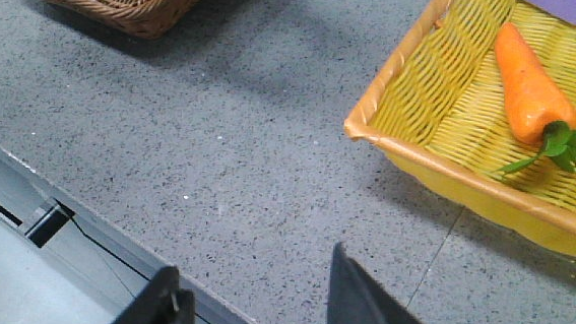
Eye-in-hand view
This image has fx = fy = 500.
Relative to the end effector, the carrot falls on the right.
The gap between the jaw tips and the yellow basket seen at (430, 109) is about 29.4 cm.
